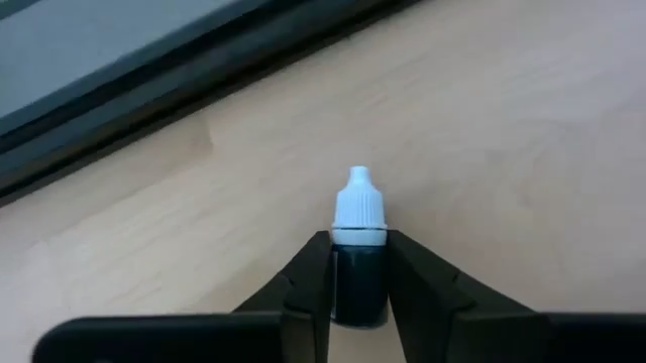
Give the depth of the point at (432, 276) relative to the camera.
Roughly 0.072 m from the viewpoint.
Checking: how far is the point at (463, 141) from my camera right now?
0.112 m, roughly.
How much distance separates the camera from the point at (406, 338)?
The point at (406, 338) sits about 0.082 m away.
